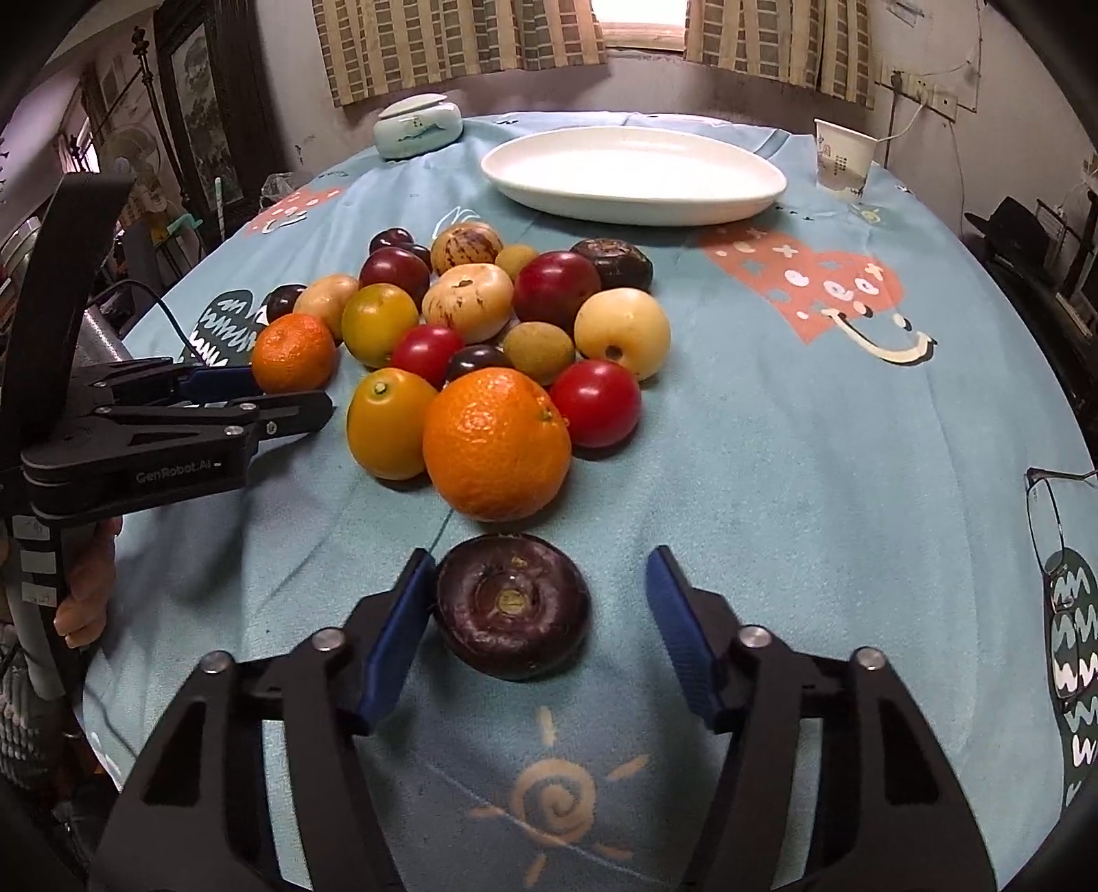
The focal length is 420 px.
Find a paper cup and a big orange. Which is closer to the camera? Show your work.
Paper cup: pixel (844, 153), depth: about 25.6 cm
Big orange: pixel (497, 447), depth: about 11.2 cm
Comparison: 11.2 < 25.6
Closer: big orange
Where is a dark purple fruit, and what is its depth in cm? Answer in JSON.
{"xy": [619, 261], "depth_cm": 19.1}
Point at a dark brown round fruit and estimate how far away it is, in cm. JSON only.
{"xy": [512, 611], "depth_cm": 10.2}
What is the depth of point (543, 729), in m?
0.095
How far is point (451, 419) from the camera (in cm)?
11.6
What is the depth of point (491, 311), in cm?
17.9
